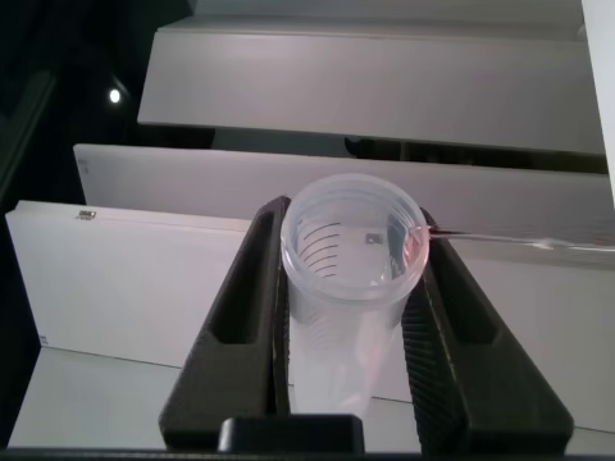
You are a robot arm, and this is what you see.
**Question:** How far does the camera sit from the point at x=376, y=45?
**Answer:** Approximately 5.0 feet.

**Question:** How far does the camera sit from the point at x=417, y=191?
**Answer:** Approximately 3.5 feet.

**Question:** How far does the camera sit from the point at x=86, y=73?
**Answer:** Approximately 9.7 feet.

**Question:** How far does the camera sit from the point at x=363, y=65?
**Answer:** Approximately 5.0 feet.

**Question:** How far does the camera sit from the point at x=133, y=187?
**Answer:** Approximately 4.0 feet.

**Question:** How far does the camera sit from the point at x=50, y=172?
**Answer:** Approximately 9.6 feet.

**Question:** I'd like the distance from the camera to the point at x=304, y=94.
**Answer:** Approximately 5.1 feet.

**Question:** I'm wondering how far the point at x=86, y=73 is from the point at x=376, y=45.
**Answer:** Approximately 7.8 feet.

